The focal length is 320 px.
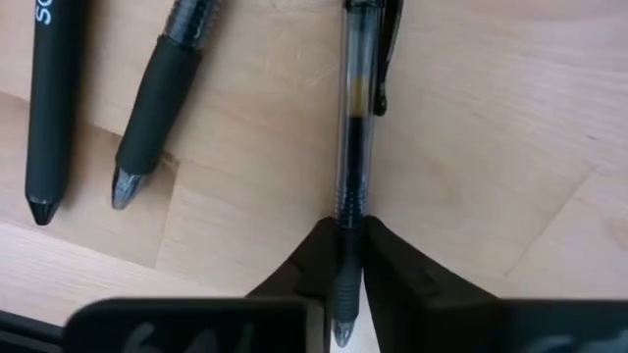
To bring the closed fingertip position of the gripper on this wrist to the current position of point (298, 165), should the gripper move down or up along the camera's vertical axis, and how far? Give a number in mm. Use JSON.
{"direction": "up", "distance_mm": 23}

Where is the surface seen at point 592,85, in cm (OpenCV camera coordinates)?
(7.3, -2.5, 8.4)

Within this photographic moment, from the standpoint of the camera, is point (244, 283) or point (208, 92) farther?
point (244, 283)

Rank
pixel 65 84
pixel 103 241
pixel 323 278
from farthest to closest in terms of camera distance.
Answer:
1. pixel 103 241
2. pixel 65 84
3. pixel 323 278

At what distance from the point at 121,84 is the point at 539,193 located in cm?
12.6

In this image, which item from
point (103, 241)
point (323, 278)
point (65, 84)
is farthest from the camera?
point (103, 241)

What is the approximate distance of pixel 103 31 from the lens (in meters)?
0.085

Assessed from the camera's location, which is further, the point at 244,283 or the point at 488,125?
the point at 244,283

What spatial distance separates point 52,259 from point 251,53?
10.0 centimetres

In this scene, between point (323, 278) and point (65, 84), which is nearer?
point (323, 278)

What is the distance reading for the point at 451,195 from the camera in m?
0.094

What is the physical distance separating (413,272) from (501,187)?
0.046m

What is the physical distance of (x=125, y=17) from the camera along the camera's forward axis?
84 millimetres

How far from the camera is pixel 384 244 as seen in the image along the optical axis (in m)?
0.082

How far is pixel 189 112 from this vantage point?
9.1 centimetres

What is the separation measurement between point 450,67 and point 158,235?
103 mm

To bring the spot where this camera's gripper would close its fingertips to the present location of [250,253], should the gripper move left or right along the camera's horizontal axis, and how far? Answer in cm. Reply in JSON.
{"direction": "left", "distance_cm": 3.3}

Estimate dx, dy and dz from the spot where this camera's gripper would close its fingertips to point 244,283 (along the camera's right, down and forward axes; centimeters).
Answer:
(-3.6, 1.9, 0.5)

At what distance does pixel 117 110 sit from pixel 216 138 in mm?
30

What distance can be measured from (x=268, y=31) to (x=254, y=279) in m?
0.081

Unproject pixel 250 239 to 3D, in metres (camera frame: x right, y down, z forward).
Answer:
(-0.022, 0.021, 0.108)

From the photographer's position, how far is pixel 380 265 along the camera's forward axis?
78 millimetres

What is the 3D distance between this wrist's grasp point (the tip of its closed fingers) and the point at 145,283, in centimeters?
7.4

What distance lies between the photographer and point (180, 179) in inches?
3.89

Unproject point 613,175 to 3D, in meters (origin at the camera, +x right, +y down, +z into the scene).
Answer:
(0.088, -0.001, 0.093)

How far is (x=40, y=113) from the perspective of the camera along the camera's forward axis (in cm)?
8.8

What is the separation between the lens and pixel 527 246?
0.101 m
